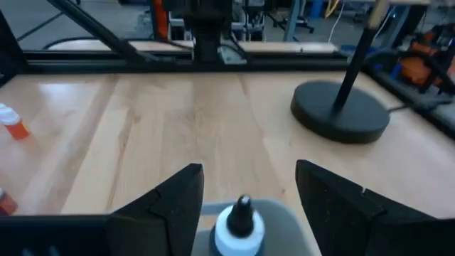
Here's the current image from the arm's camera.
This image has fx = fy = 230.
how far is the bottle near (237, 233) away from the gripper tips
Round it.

Around 4 cm, I'd say.

